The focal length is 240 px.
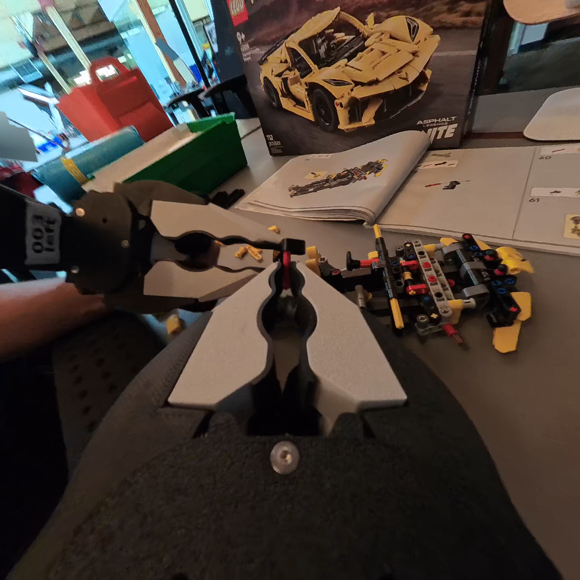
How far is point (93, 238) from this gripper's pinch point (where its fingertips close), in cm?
14.0

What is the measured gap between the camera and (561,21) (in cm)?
220.7

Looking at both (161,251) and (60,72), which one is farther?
(60,72)

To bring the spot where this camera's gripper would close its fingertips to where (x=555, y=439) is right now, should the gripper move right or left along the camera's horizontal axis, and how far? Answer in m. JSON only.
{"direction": "right", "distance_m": 0.146}

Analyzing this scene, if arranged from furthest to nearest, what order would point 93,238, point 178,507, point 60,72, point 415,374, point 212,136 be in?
point 60,72
point 212,136
point 93,238
point 415,374
point 178,507

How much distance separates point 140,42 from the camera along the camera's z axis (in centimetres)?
438.5

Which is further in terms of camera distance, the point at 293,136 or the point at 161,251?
the point at 293,136

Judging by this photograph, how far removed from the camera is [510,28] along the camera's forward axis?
156.2 centimetres

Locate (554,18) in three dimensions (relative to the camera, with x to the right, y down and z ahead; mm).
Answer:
(267, -274, 245)

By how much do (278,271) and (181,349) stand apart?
0.204 ft

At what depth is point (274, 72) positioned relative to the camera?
0.434 m

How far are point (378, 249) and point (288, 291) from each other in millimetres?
86

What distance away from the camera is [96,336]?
0.919 feet

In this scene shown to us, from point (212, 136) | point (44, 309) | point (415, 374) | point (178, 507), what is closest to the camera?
point (178, 507)

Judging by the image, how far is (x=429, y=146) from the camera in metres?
0.374

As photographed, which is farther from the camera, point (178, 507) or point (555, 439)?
point (555, 439)

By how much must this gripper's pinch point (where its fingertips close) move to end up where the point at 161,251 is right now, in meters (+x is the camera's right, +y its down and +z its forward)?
(-0.099, -0.015, 0.037)

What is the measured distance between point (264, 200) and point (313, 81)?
8.23 inches

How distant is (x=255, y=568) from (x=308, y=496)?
0.012 metres

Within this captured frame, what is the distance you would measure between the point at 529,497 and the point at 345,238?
0.248m

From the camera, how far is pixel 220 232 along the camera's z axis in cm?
16.4

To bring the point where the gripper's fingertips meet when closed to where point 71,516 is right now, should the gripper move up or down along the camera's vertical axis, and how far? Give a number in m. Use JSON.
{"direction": "down", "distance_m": 0.057}

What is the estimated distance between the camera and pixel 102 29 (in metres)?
4.522

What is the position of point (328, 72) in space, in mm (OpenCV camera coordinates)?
(61, -343, 384)

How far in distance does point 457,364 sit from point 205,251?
0.214 meters

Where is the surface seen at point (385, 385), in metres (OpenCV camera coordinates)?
(0.027, 0.027, 0.068)

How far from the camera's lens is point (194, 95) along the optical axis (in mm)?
1345
